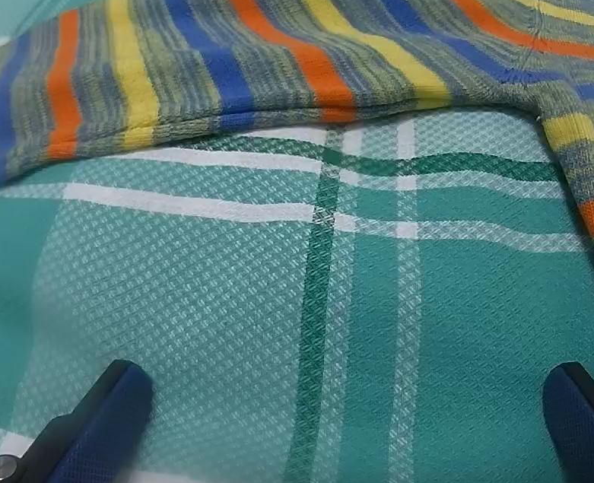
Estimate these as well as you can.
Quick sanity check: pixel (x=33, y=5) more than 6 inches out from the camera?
yes
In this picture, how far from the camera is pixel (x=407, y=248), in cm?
10.5 centimetres
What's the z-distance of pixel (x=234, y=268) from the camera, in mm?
102 millimetres
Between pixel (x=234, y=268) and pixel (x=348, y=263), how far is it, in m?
0.025 metres
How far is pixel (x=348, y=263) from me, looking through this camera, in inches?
4.1 inches
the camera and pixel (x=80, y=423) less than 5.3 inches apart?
yes
